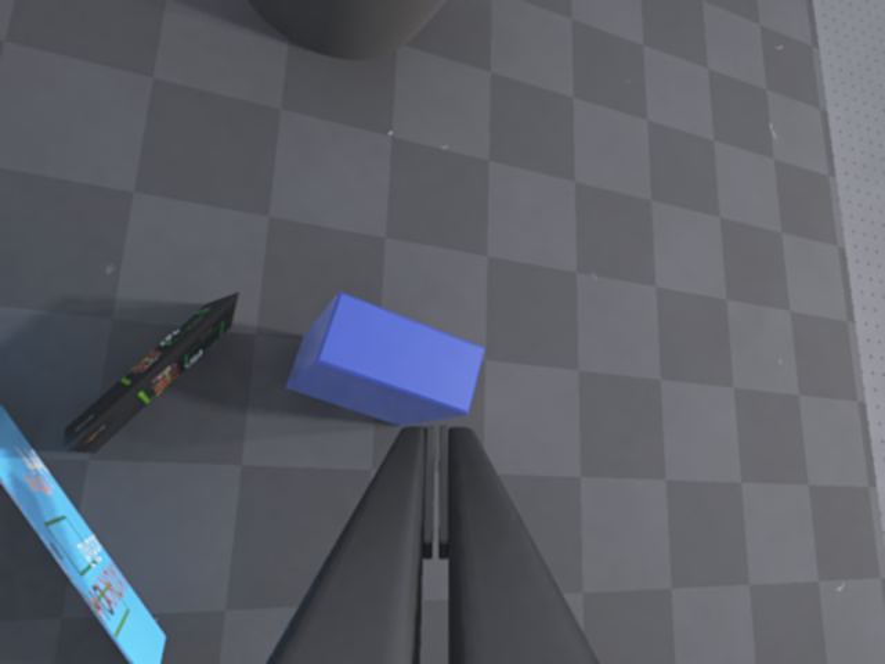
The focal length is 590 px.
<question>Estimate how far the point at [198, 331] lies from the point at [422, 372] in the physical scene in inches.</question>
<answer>Roughly 2.6 inches.</answer>
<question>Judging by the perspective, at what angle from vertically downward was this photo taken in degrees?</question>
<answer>Roughly 25 deg.</answer>
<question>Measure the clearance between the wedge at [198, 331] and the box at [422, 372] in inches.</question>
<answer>Roughly 1.0 inches.</answer>
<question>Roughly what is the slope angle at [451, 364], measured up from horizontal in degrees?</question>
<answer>Roughly 0 deg.</answer>
